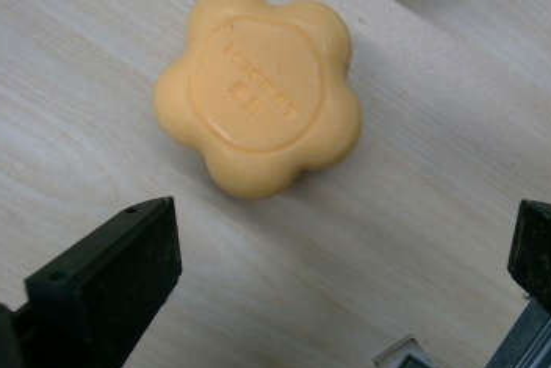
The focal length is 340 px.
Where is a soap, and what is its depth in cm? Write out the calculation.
Location: (255, 102)
Edge pixels: (154, 99), (356, 99)
Size in the image = 356 - 154 = 202 px
Actual size ≈ 6.0 cm
Depth = focal length * actual size / size in the image = 340 * 6.0 / 202 = 10.1 cm
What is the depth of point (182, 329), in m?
0.141
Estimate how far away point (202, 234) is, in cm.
13.8
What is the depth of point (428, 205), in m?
0.140
